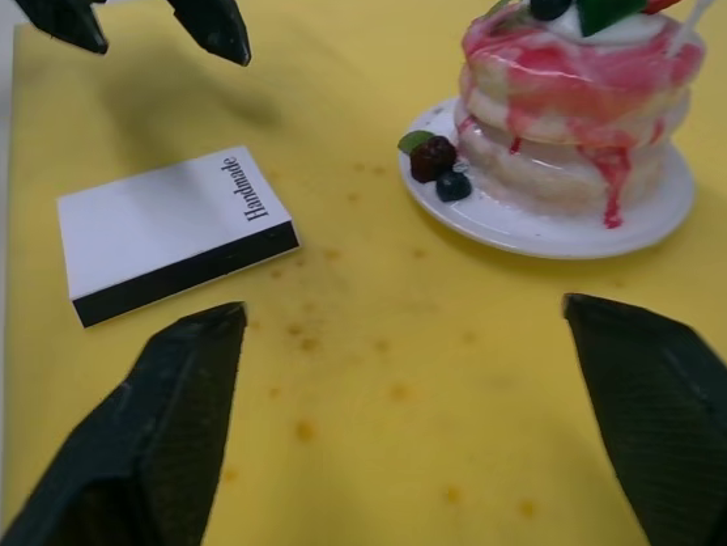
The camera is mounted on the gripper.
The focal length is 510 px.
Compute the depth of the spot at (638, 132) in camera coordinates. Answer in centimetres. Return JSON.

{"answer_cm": 16.9}

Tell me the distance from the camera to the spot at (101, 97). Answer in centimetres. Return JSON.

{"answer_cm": 30.3}

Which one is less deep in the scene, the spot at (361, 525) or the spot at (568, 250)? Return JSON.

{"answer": "spot at (361, 525)"}

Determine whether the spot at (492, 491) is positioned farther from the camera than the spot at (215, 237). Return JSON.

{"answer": false}

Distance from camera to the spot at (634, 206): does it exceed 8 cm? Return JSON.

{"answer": true}

